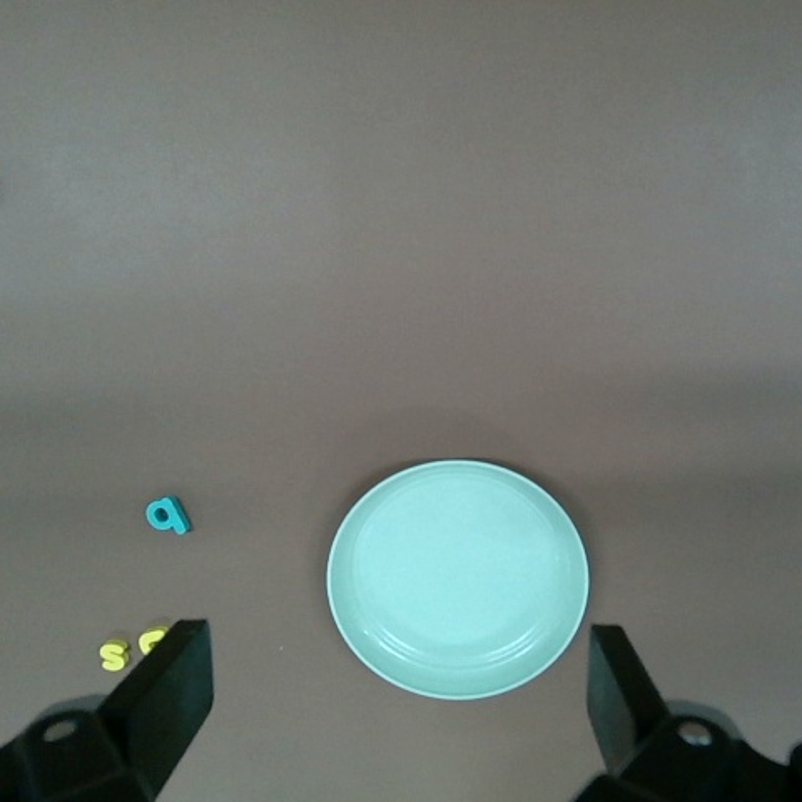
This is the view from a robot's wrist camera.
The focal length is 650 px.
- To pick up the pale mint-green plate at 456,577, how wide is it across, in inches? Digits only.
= 7.7
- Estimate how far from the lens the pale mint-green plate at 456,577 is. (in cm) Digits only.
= 50.9
